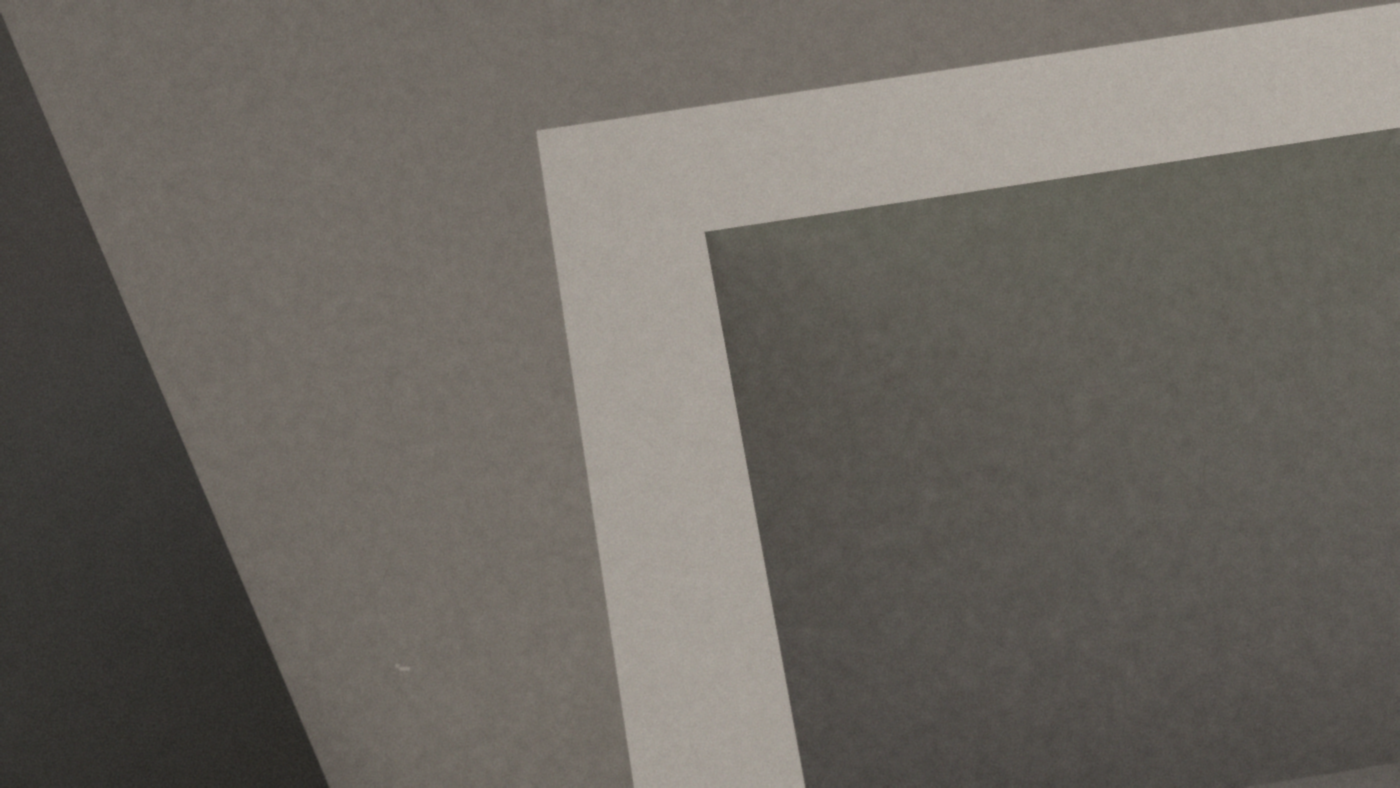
Camera-wise, the spot at (74, 430) or the spot at (659, 13), which is closer? spot at (74, 430)
Camera-wise, the spot at (251, 717) or the spot at (793, 25), which is closer? spot at (251, 717)
Camera-wise, the spot at (1334, 438) or the spot at (1191, 28), which is closer? spot at (1334, 438)
Estimate the camera's range to the spot at (794, 712). Report lengths in cm. Digits only. 35.3
Measure how far the spot at (1334, 438) and the spot at (74, 430) are from each other. Report lengths in cm. Digits only. 13.5
what's the real distance the spot at (794, 712) to the spot at (793, 25)
Report lengths in cm. Digits only. 15.9
